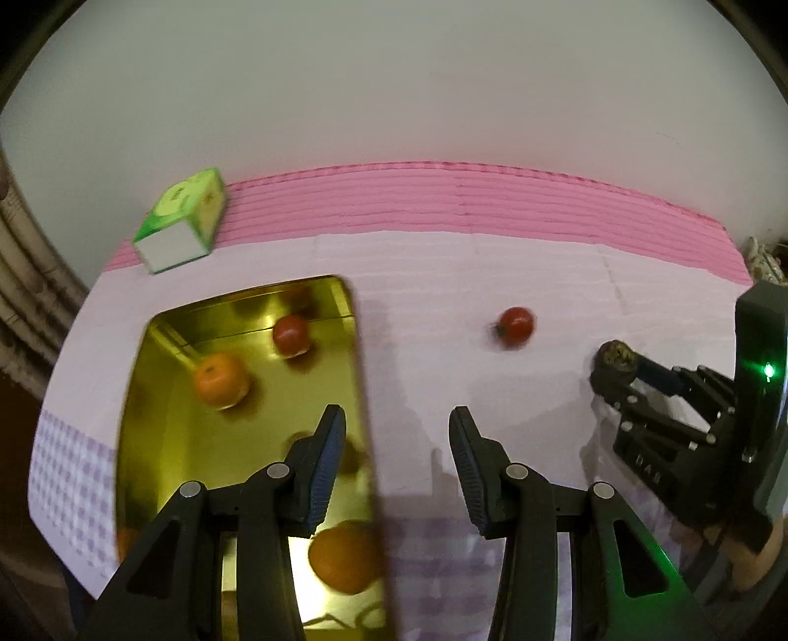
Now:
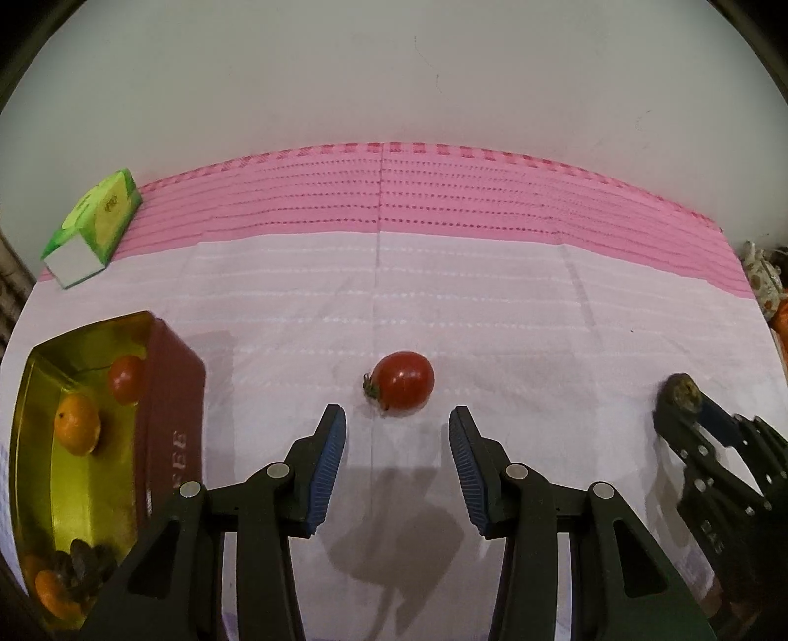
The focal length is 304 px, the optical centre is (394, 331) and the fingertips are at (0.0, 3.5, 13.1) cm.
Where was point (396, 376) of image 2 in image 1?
[515, 320]
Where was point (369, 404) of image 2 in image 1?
[494, 343]
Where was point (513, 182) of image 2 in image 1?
[557, 196]
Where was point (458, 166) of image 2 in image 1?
[516, 183]
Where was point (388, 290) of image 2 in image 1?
[488, 272]
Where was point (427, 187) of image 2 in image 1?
[497, 200]
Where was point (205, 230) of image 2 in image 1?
[322, 225]
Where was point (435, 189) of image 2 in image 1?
[502, 201]
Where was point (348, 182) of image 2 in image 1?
[437, 194]
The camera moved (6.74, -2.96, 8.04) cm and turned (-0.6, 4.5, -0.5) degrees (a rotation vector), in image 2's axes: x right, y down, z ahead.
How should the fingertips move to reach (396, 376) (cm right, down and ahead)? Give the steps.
Same point in image 1: (515, 320)
Lens distortion: too large to triangulate
Estimated depth: about 13.0 cm
Right of the camera = (x - centre x) * depth / focal length = (396 - 394) * 13.0 / 304 = 0.1 cm
Down from the camera = (y - centre y) * depth / focal length = (376 - 331) * 13.0 / 304 = 1.9 cm
From the fingertips = (right, down, depth) - fingertips = (0.1, 1.9, 13.0) - (0.0, 3.5, 13.1) = (0.1, -1.6, -0.1) cm
Between the fingers? maybe
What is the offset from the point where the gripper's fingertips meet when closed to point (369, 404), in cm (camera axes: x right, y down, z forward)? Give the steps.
Same point in image 1: (494, 343)
Lens distortion: small
With the camera's turn undone = (494, 343) rotated by (0.6, -4.5, 0.5) degrees = (468, 340)
Shift in x = 468 - 369 = 99 px
Pixels from centre = 468 - 394 = 74 px
Depth = (focal length * move right - pixels from centre * move ahead) / shift = (304 * 6.74 - 74 * 8.04) / 99 = (2048.96 - 594.96) / 99 = 1454 / 99 = 14.7 cm
Right of the camera = (x - centre x) * depth / focal length = (369 - 394) * 14.7 / 304 = -1.2 cm
Down from the camera = (y - centre y) * depth / focal length = (404 - 331) * 14.7 / 304 = 3.5 cm
From the fingertips = (right, down, depth) - fingertips = (-1.2, 3.5, 14.7) - (0.0, 3.5, 13.1) = (-1.2, 0.0, 1.6) cm
Between the fingers? no
